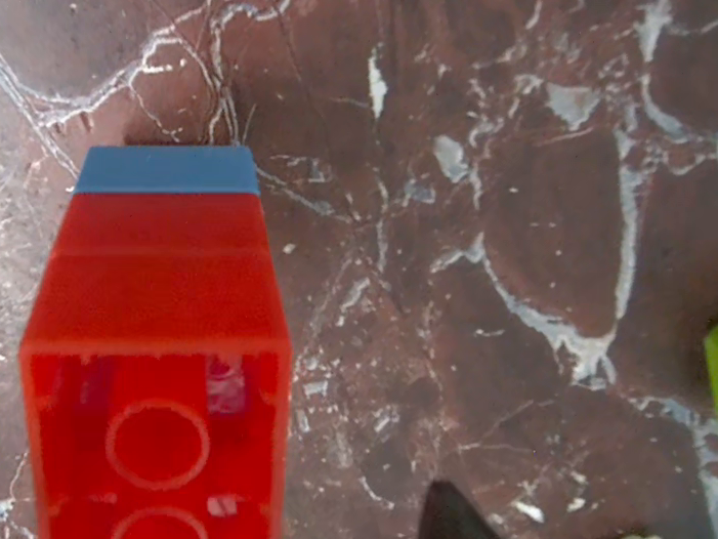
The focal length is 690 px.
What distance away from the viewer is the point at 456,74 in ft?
0.585

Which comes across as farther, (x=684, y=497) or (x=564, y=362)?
(x=684, y=497)

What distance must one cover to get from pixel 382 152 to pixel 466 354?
2.58 inches

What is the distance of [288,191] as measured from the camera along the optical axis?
18.4 centimetres

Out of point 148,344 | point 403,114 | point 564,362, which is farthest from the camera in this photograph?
point 564,362

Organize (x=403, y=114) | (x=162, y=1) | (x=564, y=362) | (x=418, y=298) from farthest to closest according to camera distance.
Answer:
(x=564, y=362) → (x=418, y=298) → (x=403, y=114) → (x=162, y=1)

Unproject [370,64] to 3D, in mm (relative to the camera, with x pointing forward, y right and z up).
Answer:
(172, 3, 48)

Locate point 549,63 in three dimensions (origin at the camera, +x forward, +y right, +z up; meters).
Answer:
(0.182, 0.046, 0.049)

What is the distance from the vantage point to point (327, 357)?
0.696 ft

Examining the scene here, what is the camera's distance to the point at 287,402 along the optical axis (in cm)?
9.1

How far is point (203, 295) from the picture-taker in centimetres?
8.9

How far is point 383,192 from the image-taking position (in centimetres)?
19.0

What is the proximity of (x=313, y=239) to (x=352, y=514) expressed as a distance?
9.4 centimetres

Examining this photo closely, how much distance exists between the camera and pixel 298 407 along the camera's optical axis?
0.718ft

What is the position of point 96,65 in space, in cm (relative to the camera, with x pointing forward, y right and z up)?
(15.6, -6.4, 4.6)

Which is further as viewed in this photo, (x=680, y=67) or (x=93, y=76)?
(x=680, y=67)

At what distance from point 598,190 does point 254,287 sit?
136 mm

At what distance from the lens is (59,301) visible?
84 mm

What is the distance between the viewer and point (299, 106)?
0.173 m

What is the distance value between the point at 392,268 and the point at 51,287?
126 mm

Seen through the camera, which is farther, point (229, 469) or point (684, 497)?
point (684, 497)

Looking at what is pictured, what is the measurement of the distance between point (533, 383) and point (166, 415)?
15.6cm

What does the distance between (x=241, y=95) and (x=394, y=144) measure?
0.042 metres
